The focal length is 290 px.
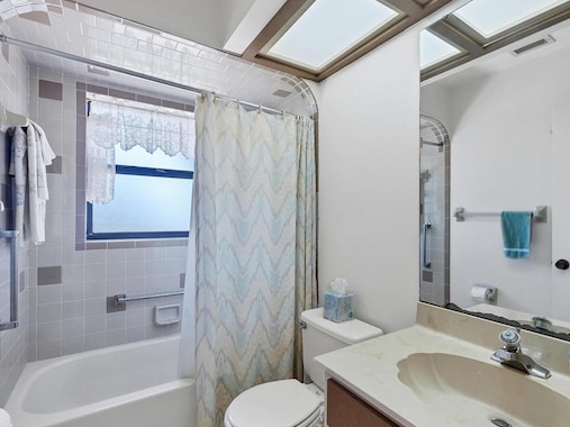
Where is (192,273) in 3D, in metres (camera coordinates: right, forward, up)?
(-0.53, 1.76, -0.36)

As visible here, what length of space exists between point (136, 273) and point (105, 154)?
94 centimetres

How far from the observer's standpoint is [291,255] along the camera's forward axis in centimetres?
195

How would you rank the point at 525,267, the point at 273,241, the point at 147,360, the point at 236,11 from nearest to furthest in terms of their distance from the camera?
the point at 525,267 → the point at 236,11 → the point at 273,241 → the point at 147,360

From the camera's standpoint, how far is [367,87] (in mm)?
1624

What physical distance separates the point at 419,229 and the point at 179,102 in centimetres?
223

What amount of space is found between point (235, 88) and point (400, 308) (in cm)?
189

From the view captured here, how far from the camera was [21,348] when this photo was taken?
6.46 ft

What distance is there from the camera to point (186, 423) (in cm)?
168

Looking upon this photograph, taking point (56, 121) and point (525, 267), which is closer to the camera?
point (525, 267)

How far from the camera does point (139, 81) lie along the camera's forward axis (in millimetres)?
2296

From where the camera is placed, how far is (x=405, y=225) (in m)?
1.40

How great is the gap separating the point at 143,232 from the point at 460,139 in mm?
2407

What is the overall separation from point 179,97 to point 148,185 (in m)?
0.79

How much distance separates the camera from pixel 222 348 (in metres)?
1.77

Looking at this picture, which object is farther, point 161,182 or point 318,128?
point 161,182

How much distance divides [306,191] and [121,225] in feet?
5.11

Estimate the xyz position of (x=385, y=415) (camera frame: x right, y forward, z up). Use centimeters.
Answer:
(28, 77, -56)

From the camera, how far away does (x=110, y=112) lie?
2.31m

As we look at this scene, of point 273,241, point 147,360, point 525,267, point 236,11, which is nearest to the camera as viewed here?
point 525,267

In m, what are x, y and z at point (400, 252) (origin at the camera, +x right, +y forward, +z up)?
(0.60, 1.43, -0.20)

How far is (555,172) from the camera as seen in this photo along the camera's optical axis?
0.92m
